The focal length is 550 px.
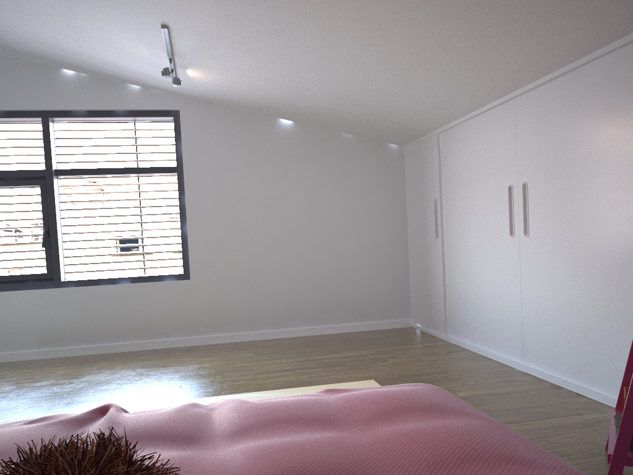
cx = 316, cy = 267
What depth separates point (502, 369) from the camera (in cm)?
357

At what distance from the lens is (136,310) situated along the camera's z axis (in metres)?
4.88

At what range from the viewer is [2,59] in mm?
4578

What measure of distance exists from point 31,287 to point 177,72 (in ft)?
7.38

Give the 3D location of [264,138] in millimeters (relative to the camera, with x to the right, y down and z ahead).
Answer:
(-475, -1191, 5038)

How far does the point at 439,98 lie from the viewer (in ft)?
12.3

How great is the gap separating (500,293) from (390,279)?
166 cm

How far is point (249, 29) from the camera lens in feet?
10.4

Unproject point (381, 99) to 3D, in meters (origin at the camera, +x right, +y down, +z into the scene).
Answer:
(0.47, -1.23, 4.01)

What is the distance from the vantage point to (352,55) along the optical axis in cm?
328

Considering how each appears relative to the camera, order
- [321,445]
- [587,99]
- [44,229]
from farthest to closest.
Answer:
1. [44,229]
2. [587,99]
3. [321,445]

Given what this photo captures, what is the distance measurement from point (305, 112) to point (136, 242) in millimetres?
1931

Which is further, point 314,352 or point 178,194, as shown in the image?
point 178,194

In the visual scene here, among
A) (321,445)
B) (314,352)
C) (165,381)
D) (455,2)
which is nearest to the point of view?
(321,445)

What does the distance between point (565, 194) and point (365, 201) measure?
241cm

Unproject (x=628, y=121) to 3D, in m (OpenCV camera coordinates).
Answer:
(1.46, -0.68, 2.55)

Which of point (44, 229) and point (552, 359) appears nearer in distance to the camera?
point (552, 359)

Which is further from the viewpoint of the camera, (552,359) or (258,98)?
(258,98)

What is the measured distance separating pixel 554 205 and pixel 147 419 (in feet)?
8.55

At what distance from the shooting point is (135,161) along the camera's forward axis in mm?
4990

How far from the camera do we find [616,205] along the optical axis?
105 inches

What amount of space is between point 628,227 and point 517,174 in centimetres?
100

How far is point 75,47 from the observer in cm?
404
